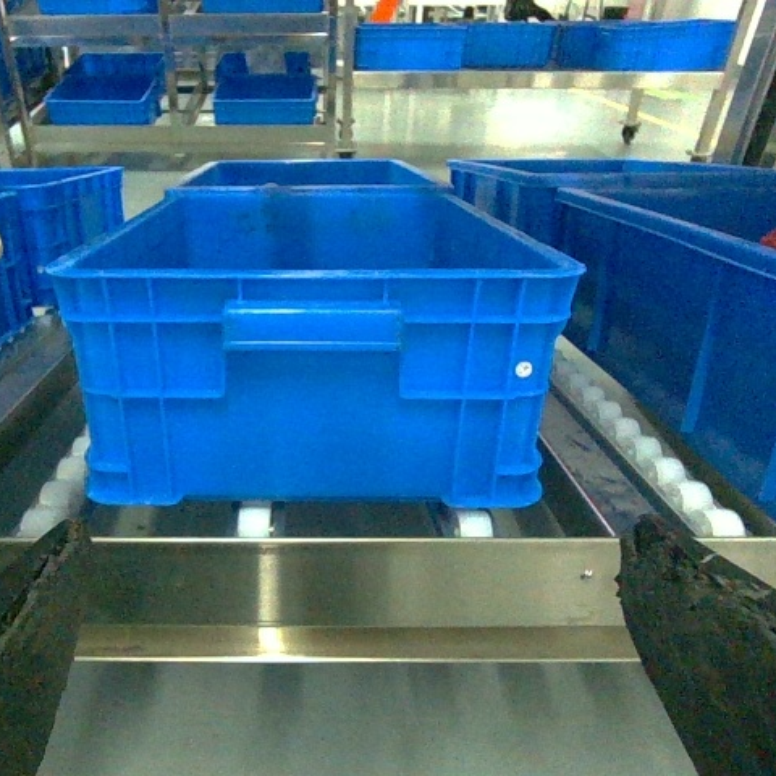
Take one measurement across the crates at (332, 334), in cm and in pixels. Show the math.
Physical size ≈ 29.7 cm
Edge pixels: (68, 332), (556, 337)
Apparent size = √((556 − 68)² + (337 − 332)²) = 488 px
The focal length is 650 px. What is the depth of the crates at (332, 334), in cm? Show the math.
Depth = focal length × physical size ÷ apparent size = 650 × 29.7 ÷ 488 = 39.6 cm
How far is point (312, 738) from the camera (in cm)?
65.3
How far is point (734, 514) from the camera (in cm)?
43.4
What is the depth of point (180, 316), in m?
0.385
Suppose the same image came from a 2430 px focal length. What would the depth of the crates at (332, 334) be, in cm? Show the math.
Depth = focal length × physical size ÷ apparent size = 2430 × 29.7 ÷ 488 = 147.9 cm
